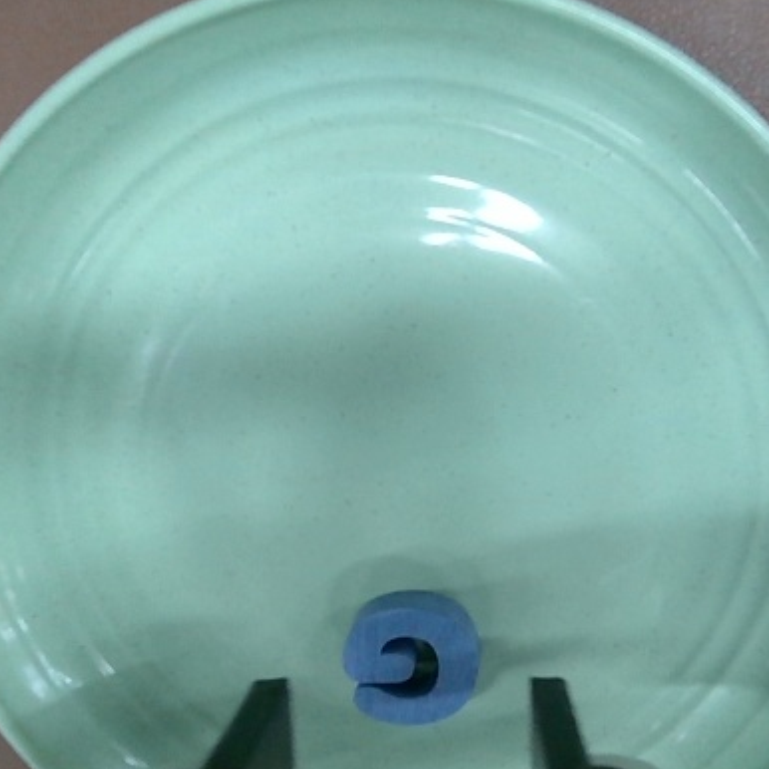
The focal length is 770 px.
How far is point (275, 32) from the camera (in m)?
0.137
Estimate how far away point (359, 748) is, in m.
0.187
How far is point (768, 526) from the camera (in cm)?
16.5
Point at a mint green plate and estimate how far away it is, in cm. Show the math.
Position in the image: (377, 281)
Edge pixels: (198, 0), (525, 722)
Size in pixels = √((525 − 198)² + (722 − 0)²) = 793 px
Real size ≈ 16.5 cm
Depth = focal length × real size ÷ size in pixels = 770 × 16.5 ÷ 793 = 16.0 cm
